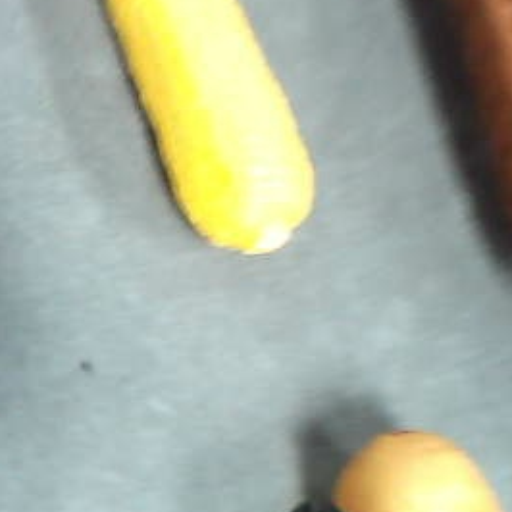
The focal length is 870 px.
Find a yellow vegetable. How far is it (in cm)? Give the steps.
Pixel: (230, 139)
Edges: (138, 91), (259, 46)
Span in pixels = √((259 - 138)² + (91 - 46)²) = 129 px
Physical span ≈ 4.4 cm
Distance from the camera = focal length × physical span / span in pixels = 870 × 4.4 / 129 = 29.7 cm
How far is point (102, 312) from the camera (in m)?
0.284
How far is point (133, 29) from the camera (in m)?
0.296
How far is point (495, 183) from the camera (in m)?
0.396
